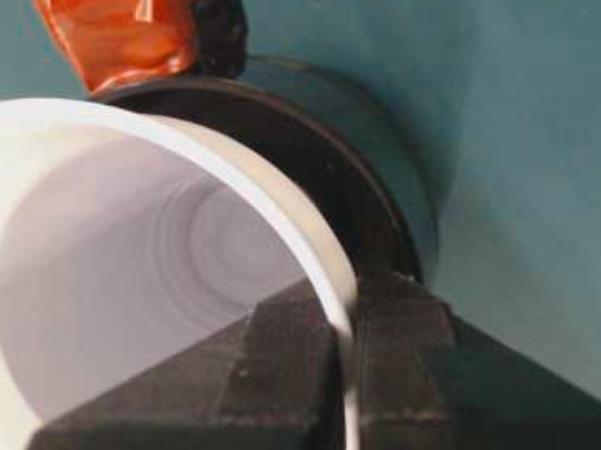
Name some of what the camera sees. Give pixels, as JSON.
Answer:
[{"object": "black red handle cup holder", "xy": [355, 155]}]

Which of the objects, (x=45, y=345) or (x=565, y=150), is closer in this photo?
(x=45, y=345)

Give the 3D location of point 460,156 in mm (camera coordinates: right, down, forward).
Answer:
(34, -14, 216)

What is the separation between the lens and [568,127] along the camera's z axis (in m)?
0.210

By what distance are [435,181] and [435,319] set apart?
0.119m

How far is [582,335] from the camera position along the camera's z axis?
221 millimetres

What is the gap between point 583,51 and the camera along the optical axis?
0.677 ft

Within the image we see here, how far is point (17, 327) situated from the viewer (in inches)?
6.03

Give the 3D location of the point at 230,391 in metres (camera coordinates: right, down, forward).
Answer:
(-0.005, 0.013, 0.081)

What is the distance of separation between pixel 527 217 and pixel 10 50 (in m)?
0.116

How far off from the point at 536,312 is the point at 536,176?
30 mm

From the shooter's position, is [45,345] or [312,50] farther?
[312,50]

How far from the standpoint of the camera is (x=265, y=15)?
8.50 inches

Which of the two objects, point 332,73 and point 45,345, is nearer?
point 45,345

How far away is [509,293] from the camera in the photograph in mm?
221

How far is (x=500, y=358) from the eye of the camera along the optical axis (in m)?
0.088

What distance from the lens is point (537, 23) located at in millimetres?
207

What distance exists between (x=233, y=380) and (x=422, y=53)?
0.140m
